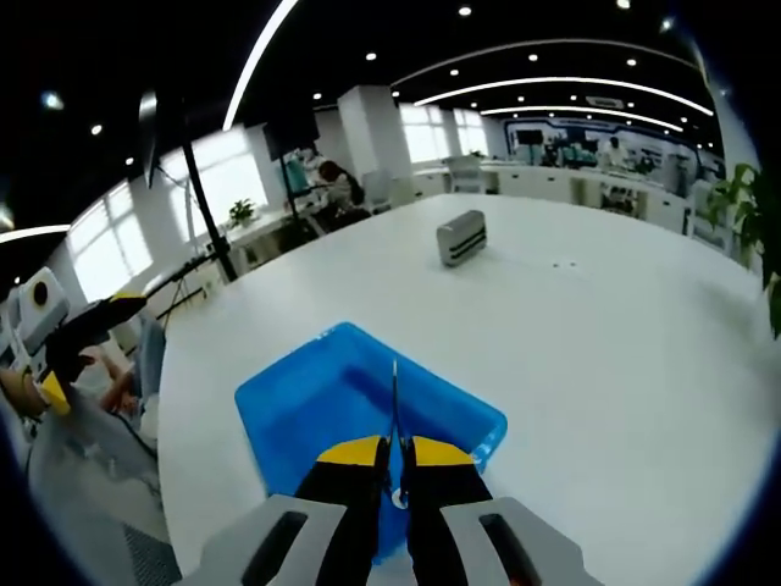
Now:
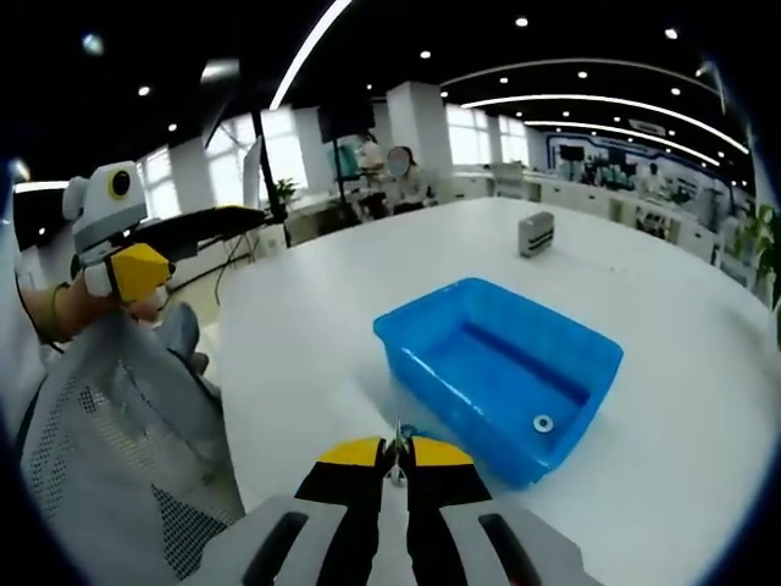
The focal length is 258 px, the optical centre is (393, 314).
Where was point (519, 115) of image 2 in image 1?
[473, 106]
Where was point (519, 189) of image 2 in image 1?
[477, 181]
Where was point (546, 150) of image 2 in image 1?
[504, 137]
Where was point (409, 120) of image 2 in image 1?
[362, 124]
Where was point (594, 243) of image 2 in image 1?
[541, 234]
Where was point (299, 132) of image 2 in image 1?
[254, 150]
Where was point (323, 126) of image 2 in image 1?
[270, 143]
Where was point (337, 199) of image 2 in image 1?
[291, 216]
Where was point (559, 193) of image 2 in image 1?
[518, 179]
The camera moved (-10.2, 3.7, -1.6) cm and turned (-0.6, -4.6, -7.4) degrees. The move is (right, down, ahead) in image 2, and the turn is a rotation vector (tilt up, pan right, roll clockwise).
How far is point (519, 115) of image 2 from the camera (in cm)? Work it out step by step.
Same point in image 1: (473, 106)
Lens distortion: too large to triangulate
Estimated depth ≈ 427.8 cm
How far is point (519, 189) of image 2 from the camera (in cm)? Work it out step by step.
Same point in image 1: (477, 181)
Lens distortion: too large to triangulate
Estimated depth ≈ 236.3 cm
